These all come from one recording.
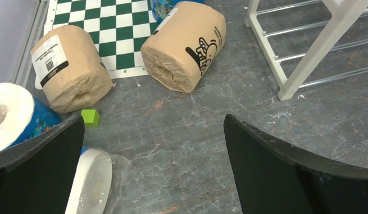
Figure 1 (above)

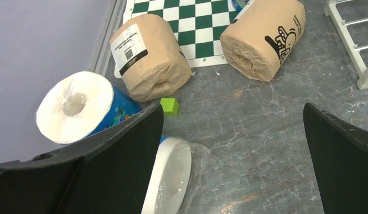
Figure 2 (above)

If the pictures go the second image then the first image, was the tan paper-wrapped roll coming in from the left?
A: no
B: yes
A
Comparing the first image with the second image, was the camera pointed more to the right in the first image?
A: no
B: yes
B
